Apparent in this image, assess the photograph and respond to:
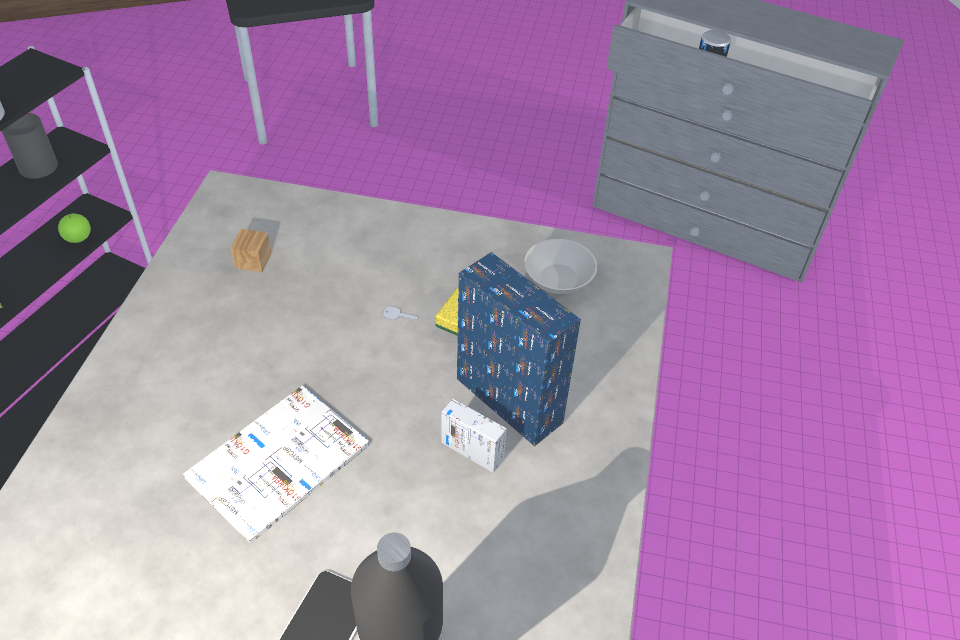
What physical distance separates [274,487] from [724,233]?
73.26 inches

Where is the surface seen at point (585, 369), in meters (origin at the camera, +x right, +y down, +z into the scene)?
(0.157, 0.074, 1.357)

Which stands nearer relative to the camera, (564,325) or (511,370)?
(564,325)

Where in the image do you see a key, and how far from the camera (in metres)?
(396, 314), 1.415 metres

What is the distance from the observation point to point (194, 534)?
1158 mm

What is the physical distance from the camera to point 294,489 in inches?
47.02

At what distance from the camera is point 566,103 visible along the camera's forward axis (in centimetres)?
326.0

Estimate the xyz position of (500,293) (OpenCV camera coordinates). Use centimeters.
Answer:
(2.6, -3.3, 114.9)

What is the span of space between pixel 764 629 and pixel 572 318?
1.20 m

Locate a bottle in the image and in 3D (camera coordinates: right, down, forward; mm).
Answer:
[398, 593], at (-74, 249, 830)

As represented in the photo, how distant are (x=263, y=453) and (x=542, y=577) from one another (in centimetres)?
40.7

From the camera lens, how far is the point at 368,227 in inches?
60.98

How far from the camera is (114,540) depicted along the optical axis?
115.0 centimetres

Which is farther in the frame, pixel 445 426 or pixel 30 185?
pixel 30 185

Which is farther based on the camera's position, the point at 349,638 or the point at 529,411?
the point at 529,411

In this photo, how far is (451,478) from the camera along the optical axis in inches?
48.22

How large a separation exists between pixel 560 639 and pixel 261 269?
747mm

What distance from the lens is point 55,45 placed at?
3407 mm

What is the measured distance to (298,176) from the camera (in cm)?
294.6
